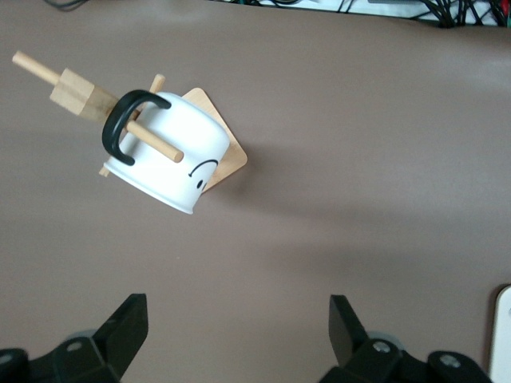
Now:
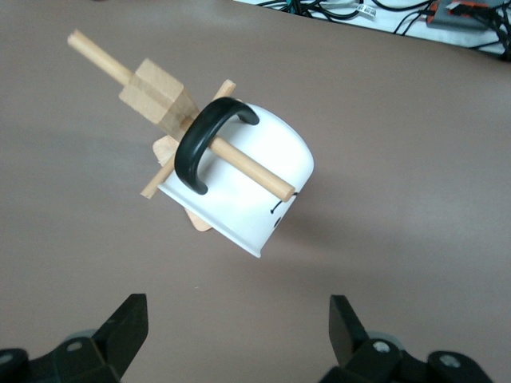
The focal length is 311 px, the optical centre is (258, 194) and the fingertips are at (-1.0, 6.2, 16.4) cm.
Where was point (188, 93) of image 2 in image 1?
[102, 90]
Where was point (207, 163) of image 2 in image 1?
[134, 141]
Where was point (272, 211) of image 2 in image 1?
[190, 175]
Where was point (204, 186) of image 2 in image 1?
[130, 159]
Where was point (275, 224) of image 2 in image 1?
[198, 185]
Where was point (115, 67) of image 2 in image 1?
[49, 75]
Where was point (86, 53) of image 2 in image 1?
[27, 67]
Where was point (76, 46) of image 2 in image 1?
[19, 63]
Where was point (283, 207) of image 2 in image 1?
[202, 171]
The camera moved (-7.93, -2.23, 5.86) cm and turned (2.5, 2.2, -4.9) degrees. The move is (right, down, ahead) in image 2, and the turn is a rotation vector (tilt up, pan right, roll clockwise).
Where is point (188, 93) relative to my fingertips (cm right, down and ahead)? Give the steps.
In image 1: (102, 90)
Lens distortion: small
Without the rotation = (102, 90) rotated by (-2.5, -2.2, 4.9) degrees = (98, 90)
Parallax in x = 98 − 188 = -90 px
Pixels from centre = 98 − 258 = -160 px
Depth = (focal length × move right − pixels from centre × move ahead) / parallax = (311 × (-7.93) − (-160) × 5.86) / (-90) = (-2466.23 − (-937.6)) / (-90) = -1528.63 / (-90) = 17.0 cm
Right of the camera = (x − centre x) × depth / focal length = (188 − 258) × 17.0 / 311 = -3.8 cm
Down from the camera = (y − centre y) × depth / focal length = (93 − 194) × 17.0 / 311 = -5.5 cm
From the fingertips = (right, down, depth) − fingertips = (-3.8, -5.5, 17.0) − (-1.0, 6.2, 16.4) = (-2.8, -11.7, 0.6) cm
Between the fingers? no
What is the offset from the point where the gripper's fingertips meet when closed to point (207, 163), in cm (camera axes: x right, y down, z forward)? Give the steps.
In image 1: (134, 141)
Lens distortion: small
Without the rotation = (134, 141) rotated by (-2.5, -2.2, 4.9) degrees = (125, 143)
Parallax in x = 125 − 207 = -82 px
Pixels from centre = 125 − 258 = -133 px
Depth = (focal length × move right − pixels from centre × move ahead) / parallax = (311 × (-7.93) − (-133) × 5.86) / (-82) = (-2466.23 − (-779.38)) / (-82) = -1686.85 / (-82) = 20.6 cm
Right of the camera = (x − centre x) × depth / focal length = (207 − 258) × 20.6 / 311 = -3.4 cm
Down from the camera = (y − centre y) × depth / focal length = (163 − 194) × 20.6 / 311 = -2.1 cm
From the fingertips = (right, down, depth) − fingertips = (-3.4, -2.1, 20.6) − (-1.0, 6.2, 16.4) = (-2.4, -8.3, 4.2) cm
Between the fingers? no
